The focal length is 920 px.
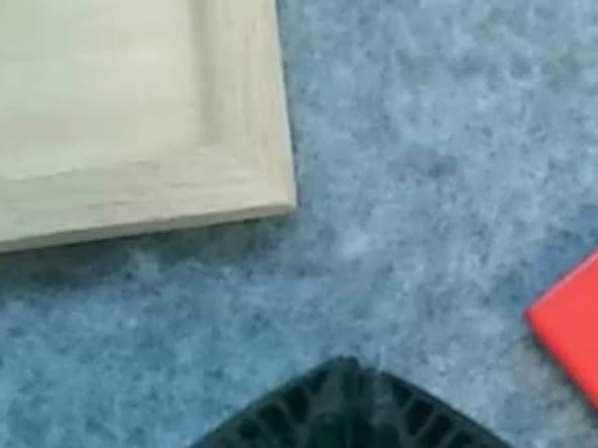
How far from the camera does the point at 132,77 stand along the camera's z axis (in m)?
0.141

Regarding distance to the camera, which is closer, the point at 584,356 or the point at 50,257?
the point at 584,356

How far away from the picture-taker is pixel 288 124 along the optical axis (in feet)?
0.449

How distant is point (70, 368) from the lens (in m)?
0.138

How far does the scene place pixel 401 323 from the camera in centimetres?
13.0

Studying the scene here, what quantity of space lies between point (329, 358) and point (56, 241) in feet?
0.136

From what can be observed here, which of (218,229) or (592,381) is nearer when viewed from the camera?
(592,381)

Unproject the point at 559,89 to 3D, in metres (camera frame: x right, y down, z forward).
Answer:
(0.038, -0.020, 0.130)

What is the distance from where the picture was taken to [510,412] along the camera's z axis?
0.413 ft

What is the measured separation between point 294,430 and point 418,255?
35 mm

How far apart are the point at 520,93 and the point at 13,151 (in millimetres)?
75

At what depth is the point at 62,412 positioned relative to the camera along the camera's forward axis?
0.137 metres

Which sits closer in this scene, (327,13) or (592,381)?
(592,381)

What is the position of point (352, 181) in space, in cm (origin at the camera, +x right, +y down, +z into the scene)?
(0.8, -0.6, 13.4)

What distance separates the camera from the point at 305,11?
0.139 meters

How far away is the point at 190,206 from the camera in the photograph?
131 mm

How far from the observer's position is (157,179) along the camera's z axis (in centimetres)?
13.3

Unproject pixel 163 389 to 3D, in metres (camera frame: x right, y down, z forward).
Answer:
(-0.019, 0.023, 0.135)

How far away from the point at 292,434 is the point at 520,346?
3.7cm
